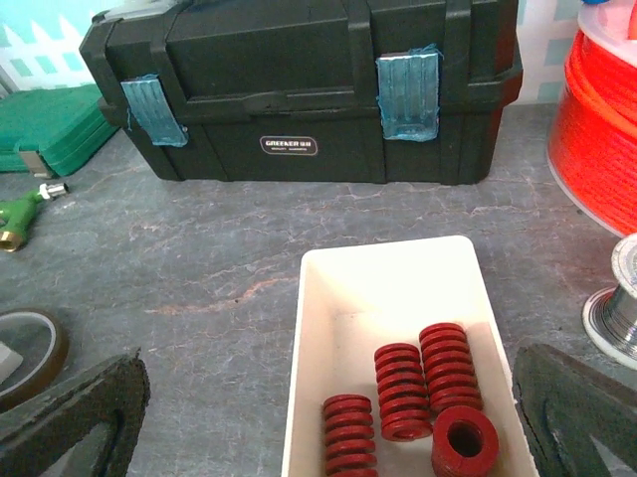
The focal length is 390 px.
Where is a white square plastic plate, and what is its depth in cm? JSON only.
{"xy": [368, 297], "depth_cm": 28.4}
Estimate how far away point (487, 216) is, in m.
0.344
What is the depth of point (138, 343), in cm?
32.5
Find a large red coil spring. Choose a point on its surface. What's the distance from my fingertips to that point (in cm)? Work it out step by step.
Where the fingertips would meet: at (319, 369), depth: about 9.6 cm
Large red coil spring: at (403, 401), depth: about 21.7 cm
Forward = object depth - fingertip depth = 21.7 - 9.6 = 12.1 cm
Right of the fingertips: about 4.9 cm
Down from the fingertips: about 6.0 cm
Total distance = sqrt(forward^2 + right^2 + down^2) = sqrt(12.1^2 + 4.9^2 + 6.0^2) = 14.4 cm
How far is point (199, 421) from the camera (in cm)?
26.9
